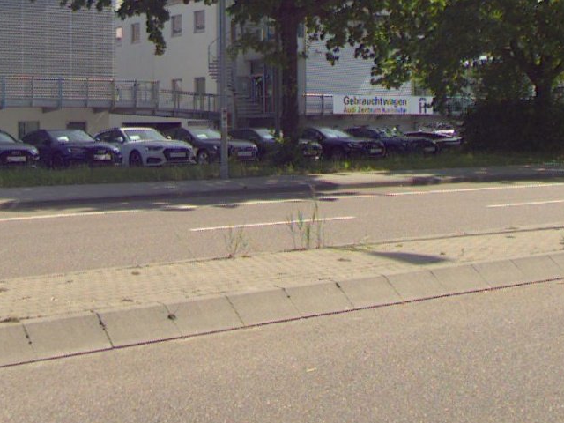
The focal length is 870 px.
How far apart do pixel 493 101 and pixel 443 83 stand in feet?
18.7

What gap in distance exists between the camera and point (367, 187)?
59.6 ft

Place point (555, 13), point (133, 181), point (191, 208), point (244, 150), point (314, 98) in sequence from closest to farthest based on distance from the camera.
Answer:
point (191, 208) < point (133, 181) < point (244, 150) < point (555, 13) < point (314, 98)

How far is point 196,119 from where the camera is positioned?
172 feet

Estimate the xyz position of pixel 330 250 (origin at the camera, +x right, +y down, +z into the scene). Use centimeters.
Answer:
(38, 30, 756)

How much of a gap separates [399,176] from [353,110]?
30.5m

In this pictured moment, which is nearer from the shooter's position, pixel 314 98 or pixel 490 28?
pixel 490 28

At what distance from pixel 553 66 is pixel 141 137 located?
52.0 feet

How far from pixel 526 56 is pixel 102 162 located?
1860 cm

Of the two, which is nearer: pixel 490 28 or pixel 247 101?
pixel 490 28

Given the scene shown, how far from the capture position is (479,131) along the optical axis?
33720 millimetres

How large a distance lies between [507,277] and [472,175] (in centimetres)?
1490

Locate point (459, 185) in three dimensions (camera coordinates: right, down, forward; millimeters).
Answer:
(3542, -568, 18973)

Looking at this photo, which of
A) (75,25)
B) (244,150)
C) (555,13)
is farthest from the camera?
(75,25)

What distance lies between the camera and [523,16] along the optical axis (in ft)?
93.6

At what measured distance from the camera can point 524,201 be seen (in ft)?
47.6

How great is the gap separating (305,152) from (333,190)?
23.5 feet

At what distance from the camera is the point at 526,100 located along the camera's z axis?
32.1 meters

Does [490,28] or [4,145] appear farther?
[490,28]

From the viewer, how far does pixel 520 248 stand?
26.5 feet

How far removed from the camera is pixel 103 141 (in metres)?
23.3

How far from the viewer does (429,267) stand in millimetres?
7293

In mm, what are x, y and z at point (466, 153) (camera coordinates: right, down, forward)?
(5480, -1779, 28109)
